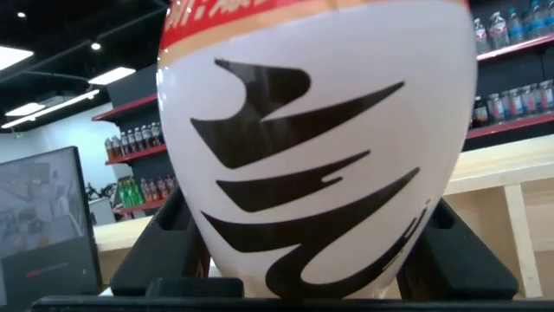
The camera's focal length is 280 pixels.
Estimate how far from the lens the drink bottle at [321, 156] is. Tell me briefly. 5.3 cm or so.
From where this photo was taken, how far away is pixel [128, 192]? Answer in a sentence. I'd say 226.3 cm.
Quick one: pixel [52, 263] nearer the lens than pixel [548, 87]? yes
